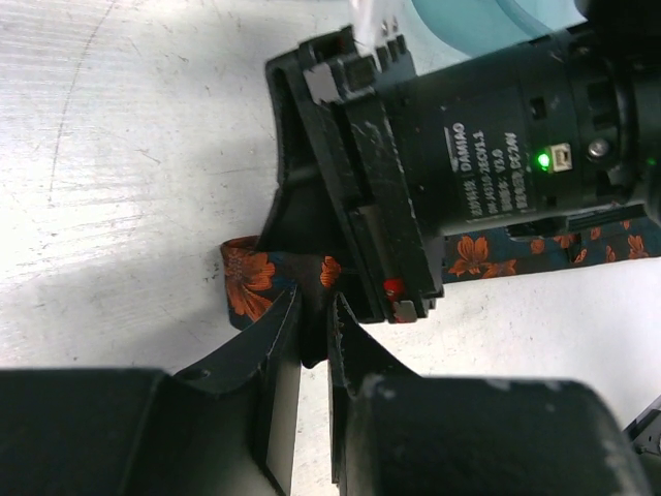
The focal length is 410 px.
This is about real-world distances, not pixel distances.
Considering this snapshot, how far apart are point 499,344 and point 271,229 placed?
24.2cm

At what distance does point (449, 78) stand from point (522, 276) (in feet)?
0.886

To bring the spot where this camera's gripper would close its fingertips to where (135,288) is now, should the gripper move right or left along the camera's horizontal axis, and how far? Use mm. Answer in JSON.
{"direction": "left", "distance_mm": 84}

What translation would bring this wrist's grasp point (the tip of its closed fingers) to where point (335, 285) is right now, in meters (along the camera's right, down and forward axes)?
(0.007, -0.005, 0.000)

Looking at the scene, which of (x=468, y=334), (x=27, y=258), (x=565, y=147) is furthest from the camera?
(x=468, y=334)

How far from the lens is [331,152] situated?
4.95 inches

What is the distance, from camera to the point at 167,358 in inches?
7.58

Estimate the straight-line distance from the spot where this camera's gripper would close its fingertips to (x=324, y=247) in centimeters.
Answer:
2.4

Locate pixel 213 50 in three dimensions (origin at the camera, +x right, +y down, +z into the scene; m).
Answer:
(-0.060, -0.105, 0.209)

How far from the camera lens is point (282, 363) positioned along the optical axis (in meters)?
0.094

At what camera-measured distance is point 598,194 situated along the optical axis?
0.113 metres

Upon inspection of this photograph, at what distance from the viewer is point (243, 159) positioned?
0.216m

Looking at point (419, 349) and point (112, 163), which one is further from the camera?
point (419, 349)

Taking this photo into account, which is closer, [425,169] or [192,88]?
[425,169]

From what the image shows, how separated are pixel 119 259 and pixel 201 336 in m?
0.053

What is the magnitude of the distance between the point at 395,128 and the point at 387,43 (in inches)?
1.16

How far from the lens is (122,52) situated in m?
0.186

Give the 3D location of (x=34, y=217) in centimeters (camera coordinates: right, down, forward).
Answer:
(-12.2, -1.5, 16.7)

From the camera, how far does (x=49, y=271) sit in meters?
0.169

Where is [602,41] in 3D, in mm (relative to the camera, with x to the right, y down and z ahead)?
(71, -54, 104)

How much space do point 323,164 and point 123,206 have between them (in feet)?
0.354

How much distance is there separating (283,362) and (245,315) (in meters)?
0.089

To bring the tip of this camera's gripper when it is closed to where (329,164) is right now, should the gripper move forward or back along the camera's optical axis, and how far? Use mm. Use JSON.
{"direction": "back", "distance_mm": 21}

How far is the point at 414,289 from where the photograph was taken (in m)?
0.135

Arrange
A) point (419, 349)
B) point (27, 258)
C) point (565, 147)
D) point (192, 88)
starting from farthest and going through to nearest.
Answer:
point (419, 349), point (192, 88), point (27, 258), point (565, 147)

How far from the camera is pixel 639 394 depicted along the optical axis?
460 mm

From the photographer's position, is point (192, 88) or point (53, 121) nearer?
point (53, 121)
